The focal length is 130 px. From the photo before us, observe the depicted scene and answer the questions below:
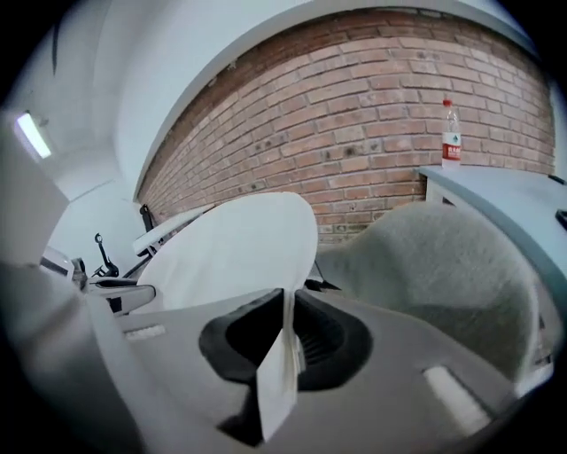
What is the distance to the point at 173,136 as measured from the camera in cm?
76.6

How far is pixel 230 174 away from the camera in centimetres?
73.9

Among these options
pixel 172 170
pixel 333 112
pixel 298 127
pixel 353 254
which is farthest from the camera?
pixel 172 170

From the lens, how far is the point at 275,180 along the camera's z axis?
2.124ft

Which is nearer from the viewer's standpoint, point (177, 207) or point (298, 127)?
point (298, 127)

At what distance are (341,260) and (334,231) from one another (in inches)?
15.53

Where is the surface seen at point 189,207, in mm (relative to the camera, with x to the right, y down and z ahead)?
(-939, -153, 1137)

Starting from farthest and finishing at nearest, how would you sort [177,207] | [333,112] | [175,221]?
[177,207] → [175,221] → [333,112]

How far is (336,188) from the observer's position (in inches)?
21.70

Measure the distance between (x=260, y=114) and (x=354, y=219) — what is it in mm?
653

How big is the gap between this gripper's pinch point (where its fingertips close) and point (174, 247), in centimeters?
20.3

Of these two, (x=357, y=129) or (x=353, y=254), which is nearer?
(x=353, y=254)

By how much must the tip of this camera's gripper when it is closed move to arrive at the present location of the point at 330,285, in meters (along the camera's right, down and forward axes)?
(0.138, 0.124, 0.248)

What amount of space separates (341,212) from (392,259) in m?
0.448

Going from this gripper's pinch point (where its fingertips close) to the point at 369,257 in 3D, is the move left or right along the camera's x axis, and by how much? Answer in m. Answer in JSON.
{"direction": "right", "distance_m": 0.162}

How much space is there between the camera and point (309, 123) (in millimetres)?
460

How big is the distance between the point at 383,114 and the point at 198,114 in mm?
967

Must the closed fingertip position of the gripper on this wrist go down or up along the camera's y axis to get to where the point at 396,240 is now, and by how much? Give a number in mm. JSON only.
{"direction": "up", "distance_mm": 27}

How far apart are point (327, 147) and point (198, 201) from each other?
1066mm

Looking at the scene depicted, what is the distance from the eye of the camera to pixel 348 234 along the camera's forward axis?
2.080 feet

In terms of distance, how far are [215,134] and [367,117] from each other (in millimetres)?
762

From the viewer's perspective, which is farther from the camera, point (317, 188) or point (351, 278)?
point (317, 188)

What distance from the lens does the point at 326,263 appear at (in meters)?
0.329

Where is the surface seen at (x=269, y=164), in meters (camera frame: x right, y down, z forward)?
(-0.076, -0.288, 0.616)

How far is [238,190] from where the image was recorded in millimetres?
774

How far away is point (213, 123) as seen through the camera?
605 mm

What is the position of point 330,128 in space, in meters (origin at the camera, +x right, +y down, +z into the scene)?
(0.176, -0.369, 0.438)
